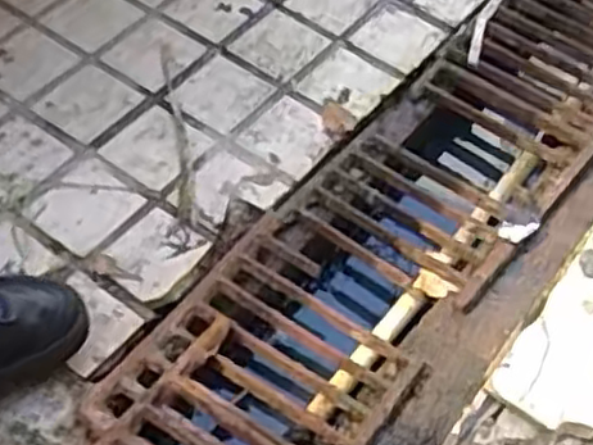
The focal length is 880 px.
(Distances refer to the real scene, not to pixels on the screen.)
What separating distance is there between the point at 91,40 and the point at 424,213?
52.3cm

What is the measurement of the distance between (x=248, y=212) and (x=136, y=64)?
29.3 centimetres

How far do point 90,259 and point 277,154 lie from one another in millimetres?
251

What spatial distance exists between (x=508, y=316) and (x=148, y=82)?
1.811 feet

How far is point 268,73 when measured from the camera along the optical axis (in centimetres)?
115.7

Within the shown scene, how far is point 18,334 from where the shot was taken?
83.0cm

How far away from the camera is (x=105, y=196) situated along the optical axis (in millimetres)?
1039

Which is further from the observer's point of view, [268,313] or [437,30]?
[437,30]

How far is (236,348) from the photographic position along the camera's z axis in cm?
92.0

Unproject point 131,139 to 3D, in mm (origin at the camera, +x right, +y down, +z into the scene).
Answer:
(-196, -100, 1100)

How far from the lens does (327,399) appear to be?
0.890 m

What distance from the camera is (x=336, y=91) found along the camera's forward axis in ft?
3.726

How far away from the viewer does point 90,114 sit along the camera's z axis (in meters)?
1.126

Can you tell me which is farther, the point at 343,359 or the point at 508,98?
the point at 508,98

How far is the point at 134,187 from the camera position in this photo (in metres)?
1.046

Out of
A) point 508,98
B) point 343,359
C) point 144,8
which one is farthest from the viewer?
point 144,8

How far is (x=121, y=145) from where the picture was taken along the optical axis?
43.05 inches

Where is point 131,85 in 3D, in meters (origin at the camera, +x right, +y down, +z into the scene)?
(-0.205, -0.173, 1.153)

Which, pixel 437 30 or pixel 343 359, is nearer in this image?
pixel 343 359

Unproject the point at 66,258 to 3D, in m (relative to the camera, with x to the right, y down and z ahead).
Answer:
(-0.246, 0.040, 0.993)

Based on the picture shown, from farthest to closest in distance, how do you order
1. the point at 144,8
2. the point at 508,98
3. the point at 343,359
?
the point at 144,8 > the point at 508,98 > the point at 343,359

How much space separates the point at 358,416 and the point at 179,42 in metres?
0.586

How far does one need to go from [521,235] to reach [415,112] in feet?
0.785
